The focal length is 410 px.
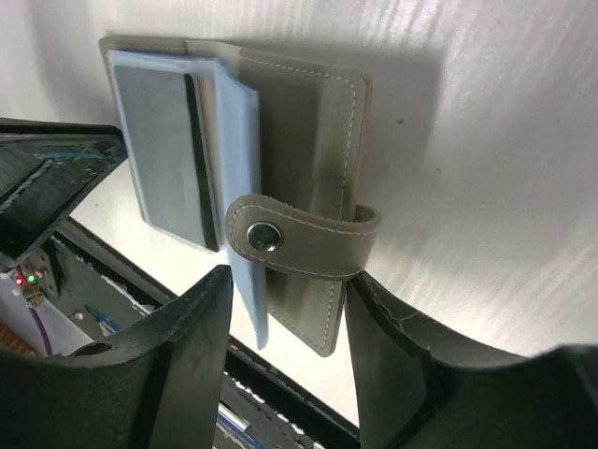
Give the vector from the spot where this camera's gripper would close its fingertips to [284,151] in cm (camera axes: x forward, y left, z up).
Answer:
(-0.9, 0.0, 4.3)

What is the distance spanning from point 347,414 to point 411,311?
157 mm

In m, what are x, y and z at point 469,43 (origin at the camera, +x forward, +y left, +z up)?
(0.114, -0.048, 0.051)

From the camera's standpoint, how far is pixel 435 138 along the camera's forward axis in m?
0.131

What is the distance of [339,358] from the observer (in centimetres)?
21.0

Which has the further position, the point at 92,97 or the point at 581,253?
the point at 92,97

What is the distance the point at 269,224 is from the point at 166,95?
0.087 metres

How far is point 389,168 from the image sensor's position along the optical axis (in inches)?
5.71

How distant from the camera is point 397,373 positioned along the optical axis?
0.074m

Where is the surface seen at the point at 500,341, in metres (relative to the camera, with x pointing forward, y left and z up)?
(0.152, -0.075, -0.044)

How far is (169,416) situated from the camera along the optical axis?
73 millimetres

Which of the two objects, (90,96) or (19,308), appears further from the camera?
(19,308)

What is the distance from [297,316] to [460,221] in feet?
0.237

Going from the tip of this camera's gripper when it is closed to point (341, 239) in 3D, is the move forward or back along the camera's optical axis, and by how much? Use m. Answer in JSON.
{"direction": "back", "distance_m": 0.029}

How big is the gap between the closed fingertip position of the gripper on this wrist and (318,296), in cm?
1.6

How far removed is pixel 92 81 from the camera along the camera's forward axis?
0.218 metres

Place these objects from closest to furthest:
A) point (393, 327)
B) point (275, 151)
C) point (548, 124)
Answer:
point (393, 327) → point (548, 124) → point (275, 151)

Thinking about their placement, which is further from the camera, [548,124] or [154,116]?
[154,116]

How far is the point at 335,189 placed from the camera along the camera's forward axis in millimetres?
133

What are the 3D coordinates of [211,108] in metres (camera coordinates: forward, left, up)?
(0.154, 0.033, 0.045)

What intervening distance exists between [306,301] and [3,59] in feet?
0.869

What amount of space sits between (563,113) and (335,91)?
62mm

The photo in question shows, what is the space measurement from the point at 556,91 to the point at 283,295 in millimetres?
112

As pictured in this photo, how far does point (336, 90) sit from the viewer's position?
12.0cm

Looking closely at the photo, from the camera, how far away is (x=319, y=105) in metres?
0.126

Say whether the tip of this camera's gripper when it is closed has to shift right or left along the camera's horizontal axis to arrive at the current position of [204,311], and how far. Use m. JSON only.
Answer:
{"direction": "left", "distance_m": 0.019}

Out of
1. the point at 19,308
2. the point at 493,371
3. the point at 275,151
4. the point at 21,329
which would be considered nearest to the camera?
the point at 493,371
